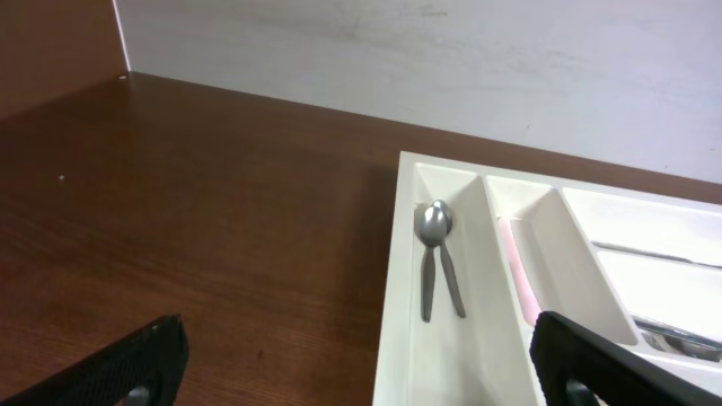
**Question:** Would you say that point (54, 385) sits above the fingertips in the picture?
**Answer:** no

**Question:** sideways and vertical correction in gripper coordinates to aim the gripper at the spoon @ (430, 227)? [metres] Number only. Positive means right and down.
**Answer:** 0.070, 0.115

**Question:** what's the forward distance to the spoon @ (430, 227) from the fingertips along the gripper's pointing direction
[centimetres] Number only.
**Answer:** 25.7

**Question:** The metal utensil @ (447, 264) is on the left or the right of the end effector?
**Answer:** right

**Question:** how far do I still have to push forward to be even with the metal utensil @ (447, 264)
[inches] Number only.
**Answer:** 8.6

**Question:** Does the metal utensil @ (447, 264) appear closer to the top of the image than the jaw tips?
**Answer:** yes

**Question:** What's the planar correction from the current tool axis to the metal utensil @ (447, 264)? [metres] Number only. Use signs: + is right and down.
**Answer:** 0.081, 0.133

